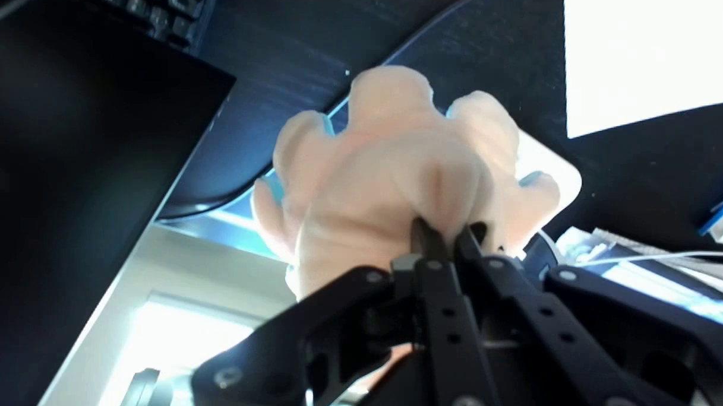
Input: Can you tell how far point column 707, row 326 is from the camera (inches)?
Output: 3.9
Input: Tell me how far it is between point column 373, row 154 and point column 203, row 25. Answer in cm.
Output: 29.0
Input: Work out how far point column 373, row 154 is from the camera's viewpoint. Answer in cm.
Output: 17.8
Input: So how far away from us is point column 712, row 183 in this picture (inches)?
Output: 21.1
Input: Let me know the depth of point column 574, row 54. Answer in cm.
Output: 43.6
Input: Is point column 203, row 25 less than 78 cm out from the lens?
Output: Yes.
